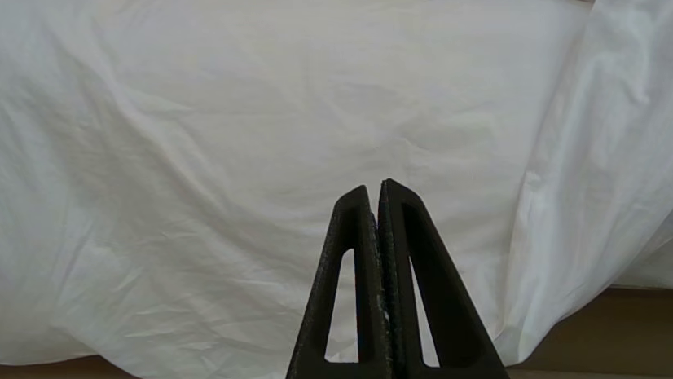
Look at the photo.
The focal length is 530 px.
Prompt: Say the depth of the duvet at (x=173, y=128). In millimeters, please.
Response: 539

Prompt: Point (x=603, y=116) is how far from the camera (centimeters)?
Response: 47.4

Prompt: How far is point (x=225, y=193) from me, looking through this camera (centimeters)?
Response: 54.2

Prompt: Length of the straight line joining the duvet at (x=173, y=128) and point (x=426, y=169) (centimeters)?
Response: 25.7

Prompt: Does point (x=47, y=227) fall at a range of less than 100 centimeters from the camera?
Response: Yes.

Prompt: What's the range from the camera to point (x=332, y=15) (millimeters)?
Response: 569

